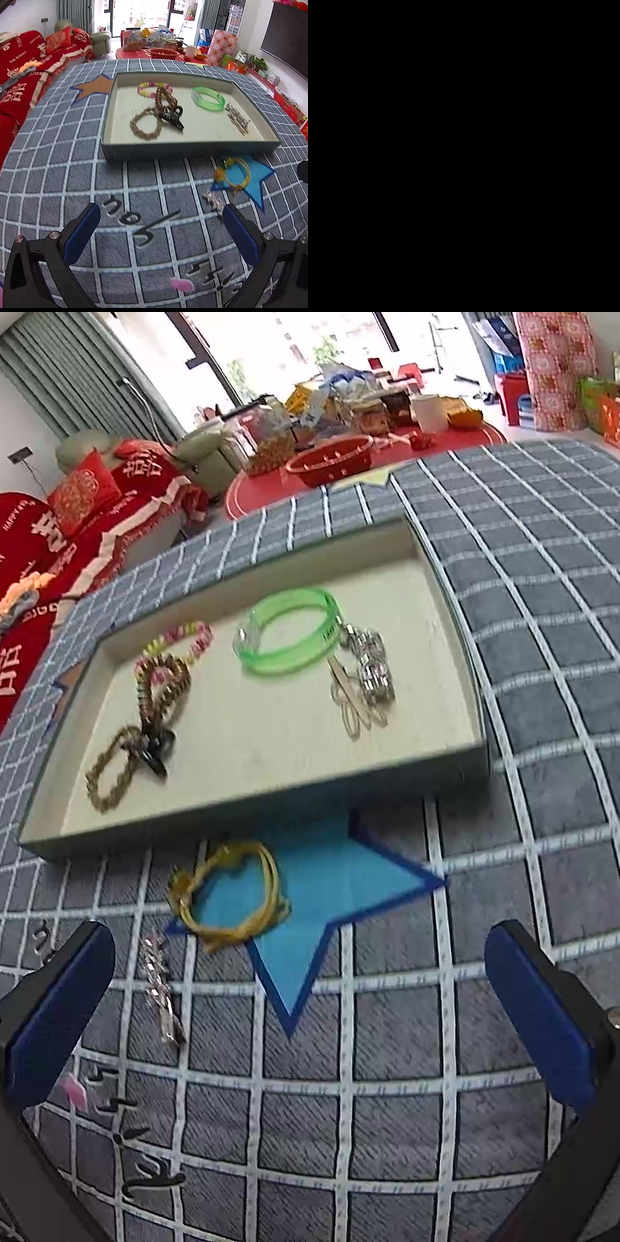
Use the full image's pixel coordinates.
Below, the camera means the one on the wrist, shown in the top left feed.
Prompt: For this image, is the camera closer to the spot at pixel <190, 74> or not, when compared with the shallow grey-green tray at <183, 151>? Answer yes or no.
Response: No.

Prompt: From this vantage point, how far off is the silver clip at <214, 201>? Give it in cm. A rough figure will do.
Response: 15 cm or so.

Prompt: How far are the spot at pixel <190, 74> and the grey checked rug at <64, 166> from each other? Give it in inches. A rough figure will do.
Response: Roughly 12 in in a straight line.

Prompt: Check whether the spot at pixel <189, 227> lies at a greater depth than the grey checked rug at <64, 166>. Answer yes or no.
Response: No.

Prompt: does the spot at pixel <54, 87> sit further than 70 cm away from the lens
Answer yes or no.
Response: No.

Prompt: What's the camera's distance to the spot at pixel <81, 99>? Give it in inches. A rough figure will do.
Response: That's 10 in.

